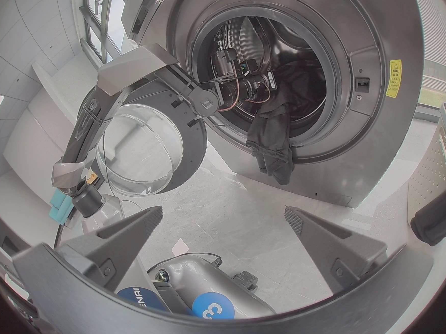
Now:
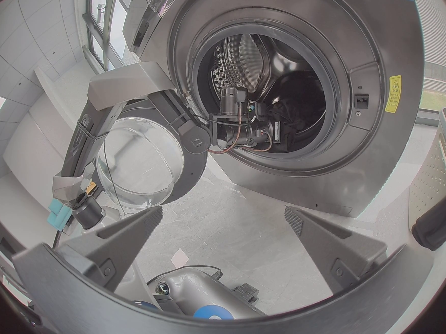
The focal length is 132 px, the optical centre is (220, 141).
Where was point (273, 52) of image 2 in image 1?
[274, 40]
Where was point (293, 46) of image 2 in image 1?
[293, 28]
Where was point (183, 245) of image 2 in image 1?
[183, 234]
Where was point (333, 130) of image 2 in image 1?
[334, 114]
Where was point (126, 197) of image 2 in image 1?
[125, 185]
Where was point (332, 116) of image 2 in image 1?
[333, 100]
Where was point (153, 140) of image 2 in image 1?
[154, 129]
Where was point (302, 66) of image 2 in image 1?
[303, 54]
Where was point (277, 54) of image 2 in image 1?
[278, 42]
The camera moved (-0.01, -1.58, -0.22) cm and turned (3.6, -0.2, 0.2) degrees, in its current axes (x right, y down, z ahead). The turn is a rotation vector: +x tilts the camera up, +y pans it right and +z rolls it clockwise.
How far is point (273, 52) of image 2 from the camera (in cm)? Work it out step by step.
Match in image 1: (274, 40)
Lens distortion: too large to triangulate
Estimated depth: about 37.3 cm
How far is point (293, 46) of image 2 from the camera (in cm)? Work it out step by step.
Match in image 1: (293, 28)
Lens distortion: too large to triangulate
Estimated depth: about 13.6 cm
